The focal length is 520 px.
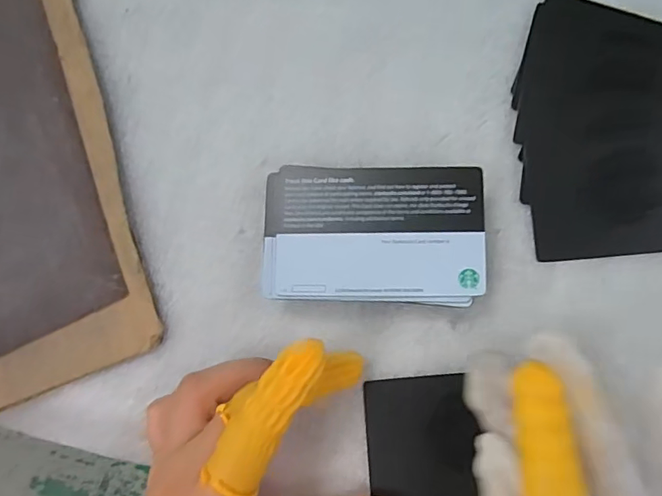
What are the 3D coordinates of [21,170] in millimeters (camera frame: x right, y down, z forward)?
(-140, -36, 250)

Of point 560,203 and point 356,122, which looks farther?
point 356,122

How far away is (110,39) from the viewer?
0.264 metres

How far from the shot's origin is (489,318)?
0.218 metres

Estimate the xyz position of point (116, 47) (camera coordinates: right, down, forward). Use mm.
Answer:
(-103, -97, 263)

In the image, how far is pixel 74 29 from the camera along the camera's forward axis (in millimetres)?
262

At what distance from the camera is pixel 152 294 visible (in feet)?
0.786

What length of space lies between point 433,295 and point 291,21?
15.4cm

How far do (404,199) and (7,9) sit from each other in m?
0.216

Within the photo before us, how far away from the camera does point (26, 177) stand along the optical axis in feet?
0.817

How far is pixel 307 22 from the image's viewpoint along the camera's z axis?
0.849 ft

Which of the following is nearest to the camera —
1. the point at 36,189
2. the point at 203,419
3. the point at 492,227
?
the point at 203,419

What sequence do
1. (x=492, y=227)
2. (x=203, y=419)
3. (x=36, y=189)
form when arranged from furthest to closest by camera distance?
(x=36, y=189), (x=492, y=227), (x=203, y=419)

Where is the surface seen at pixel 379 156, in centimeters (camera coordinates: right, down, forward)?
(2.3, -4.2, 23.7)

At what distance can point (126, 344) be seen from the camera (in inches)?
9.40

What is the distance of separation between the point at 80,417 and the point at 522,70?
0.834ft

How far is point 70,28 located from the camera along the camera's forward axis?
0.861 feet

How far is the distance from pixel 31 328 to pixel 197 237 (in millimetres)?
81

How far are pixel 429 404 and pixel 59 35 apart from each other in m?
0.245

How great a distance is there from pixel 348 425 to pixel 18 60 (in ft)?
0.762

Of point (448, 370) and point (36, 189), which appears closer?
point (448, 370)

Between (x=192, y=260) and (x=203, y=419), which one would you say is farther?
(x=192, y=260)

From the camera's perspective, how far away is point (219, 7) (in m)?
0.263
